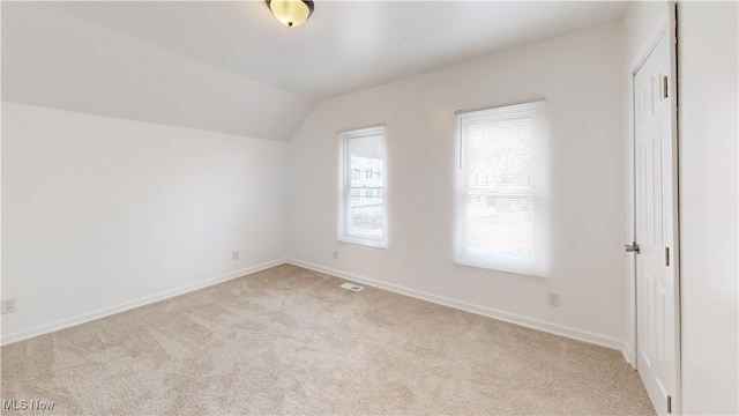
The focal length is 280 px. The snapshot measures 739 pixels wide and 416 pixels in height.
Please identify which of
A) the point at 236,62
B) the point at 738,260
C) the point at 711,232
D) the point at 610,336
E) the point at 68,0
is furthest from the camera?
the point at 236,62

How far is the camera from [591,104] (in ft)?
7.70

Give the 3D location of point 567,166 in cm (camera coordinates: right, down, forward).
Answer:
(174, -36, 246)

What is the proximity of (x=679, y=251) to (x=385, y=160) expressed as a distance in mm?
2739

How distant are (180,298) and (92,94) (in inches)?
90.9

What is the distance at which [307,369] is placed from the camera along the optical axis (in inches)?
81.4

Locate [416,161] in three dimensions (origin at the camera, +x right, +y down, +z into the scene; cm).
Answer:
(56, -56, 334)

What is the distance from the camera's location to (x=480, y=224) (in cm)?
293

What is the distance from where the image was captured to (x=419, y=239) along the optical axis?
3.35 meters

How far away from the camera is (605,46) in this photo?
7.50 ft

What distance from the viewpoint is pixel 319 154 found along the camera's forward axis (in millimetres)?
4391

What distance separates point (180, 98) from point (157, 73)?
1.20ft

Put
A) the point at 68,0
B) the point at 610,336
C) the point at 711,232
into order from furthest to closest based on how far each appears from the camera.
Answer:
the point at 610,336 → the point at 68,0 → the point at 711,232

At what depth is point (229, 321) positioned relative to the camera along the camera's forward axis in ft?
9.15

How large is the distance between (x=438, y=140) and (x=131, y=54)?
3074mm

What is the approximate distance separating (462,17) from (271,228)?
12.7ft

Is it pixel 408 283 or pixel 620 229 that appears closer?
pixel 620 229

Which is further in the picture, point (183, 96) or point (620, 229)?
point (183, 96)

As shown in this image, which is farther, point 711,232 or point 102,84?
point 102,84

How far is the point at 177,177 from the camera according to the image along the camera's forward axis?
352cm

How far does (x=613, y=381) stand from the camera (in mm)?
1894

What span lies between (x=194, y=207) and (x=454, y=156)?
3.35 m

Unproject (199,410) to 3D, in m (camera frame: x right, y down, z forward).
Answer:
(-1.02, 1.21, 1.67)
